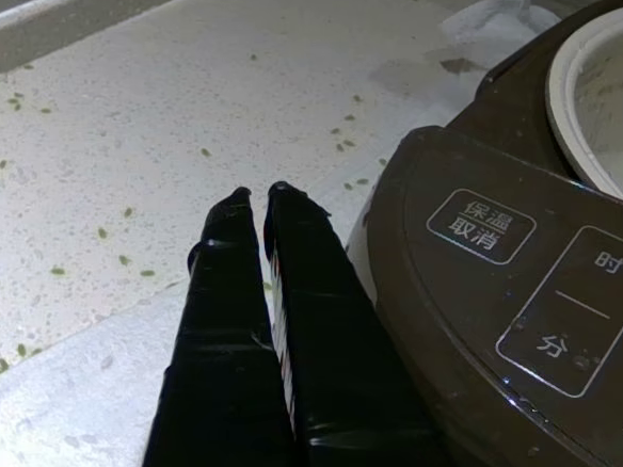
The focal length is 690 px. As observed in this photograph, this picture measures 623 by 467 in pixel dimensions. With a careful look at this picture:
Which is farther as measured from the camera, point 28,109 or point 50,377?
point 28,109

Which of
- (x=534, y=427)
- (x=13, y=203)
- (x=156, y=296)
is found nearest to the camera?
(x=534, y=427)

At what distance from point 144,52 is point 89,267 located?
0.834ft

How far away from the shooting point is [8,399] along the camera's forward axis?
325 millimetres

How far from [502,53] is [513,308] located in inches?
18.03

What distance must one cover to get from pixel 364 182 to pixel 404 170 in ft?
0.944

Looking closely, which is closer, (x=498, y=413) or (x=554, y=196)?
(x=498, y=413)

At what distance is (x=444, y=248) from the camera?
171 millimetres

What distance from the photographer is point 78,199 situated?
0.443 metres

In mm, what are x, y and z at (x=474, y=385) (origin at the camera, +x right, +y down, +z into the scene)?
(33, 31, 147)

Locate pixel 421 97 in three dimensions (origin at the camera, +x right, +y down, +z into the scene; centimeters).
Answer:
(8.6, -10.9, 57.8)

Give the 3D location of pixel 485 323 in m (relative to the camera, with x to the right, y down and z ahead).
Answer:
(0.037, 0.020, 0.156)

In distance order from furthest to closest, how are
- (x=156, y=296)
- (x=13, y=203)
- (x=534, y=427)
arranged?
1. (x=13, y=203)
2. (x=156, y=296)
3. (x=534, y=427)

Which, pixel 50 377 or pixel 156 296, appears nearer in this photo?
pixel 50 377

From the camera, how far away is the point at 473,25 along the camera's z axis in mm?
584

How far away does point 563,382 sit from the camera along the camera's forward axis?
0.478 feet

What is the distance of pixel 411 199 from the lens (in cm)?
18.3

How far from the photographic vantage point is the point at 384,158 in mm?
503

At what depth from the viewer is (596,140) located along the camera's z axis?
360mm

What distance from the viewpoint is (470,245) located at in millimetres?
171

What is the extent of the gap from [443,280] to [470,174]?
3.8cm

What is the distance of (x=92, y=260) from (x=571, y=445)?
32.5 cm

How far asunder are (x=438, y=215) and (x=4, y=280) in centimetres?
29.9
